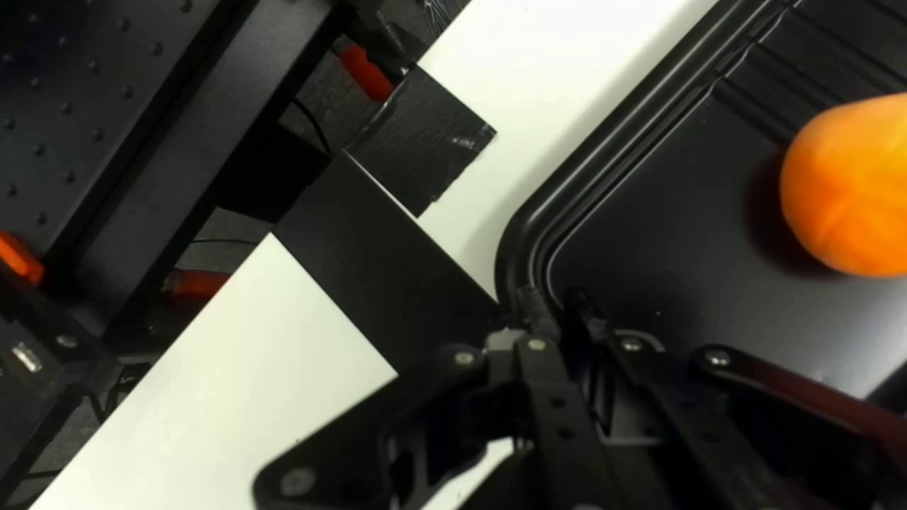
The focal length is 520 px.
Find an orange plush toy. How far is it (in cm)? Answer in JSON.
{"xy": [854, 188], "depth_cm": 15.1}
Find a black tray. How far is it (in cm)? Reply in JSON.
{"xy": [638, 234], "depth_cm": 19.8}
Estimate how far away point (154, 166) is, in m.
0.26
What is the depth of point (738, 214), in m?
0.19
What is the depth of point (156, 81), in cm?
25.4
